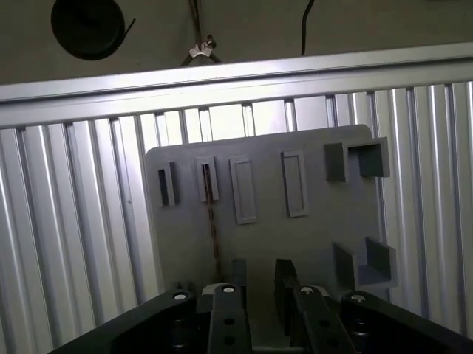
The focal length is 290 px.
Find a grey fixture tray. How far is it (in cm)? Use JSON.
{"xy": [294, 199], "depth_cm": 26.0}
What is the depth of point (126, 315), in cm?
9.4
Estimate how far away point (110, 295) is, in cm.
26.6
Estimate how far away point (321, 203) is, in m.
0.269
